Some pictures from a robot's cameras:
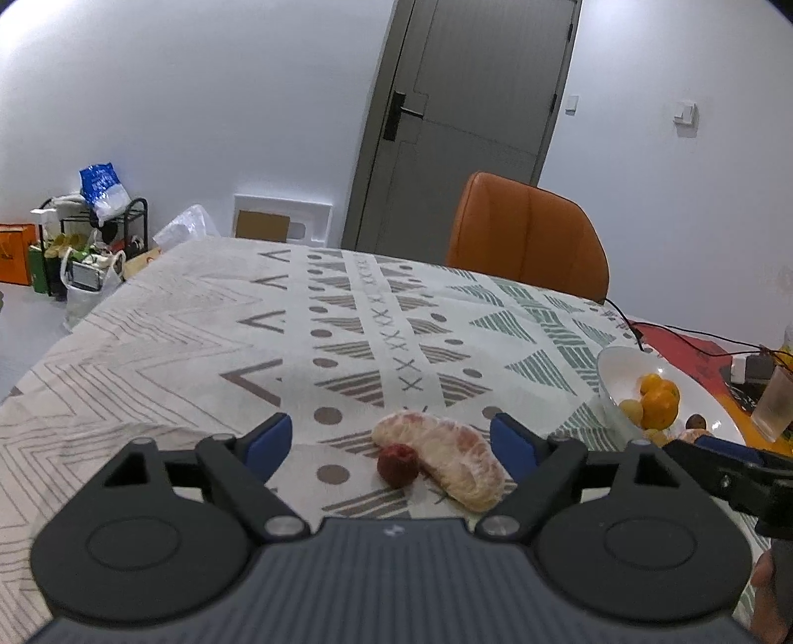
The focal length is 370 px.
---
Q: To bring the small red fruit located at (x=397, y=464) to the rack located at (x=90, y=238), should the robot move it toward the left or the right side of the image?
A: Left
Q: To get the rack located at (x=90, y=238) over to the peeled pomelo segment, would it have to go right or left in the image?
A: Right
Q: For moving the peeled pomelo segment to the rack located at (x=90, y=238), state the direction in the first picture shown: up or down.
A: Up
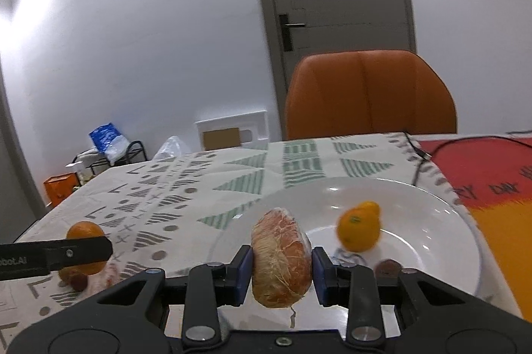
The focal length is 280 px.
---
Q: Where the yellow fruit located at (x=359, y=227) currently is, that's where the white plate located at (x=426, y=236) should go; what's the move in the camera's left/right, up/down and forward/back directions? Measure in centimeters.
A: Left 6.2 cm, up 0.9 cm and forward 0.5 cm
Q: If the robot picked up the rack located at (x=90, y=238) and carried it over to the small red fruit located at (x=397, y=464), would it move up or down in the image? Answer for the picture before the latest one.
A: Down
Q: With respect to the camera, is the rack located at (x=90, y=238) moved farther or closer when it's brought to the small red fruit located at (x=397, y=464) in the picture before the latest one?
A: Closer
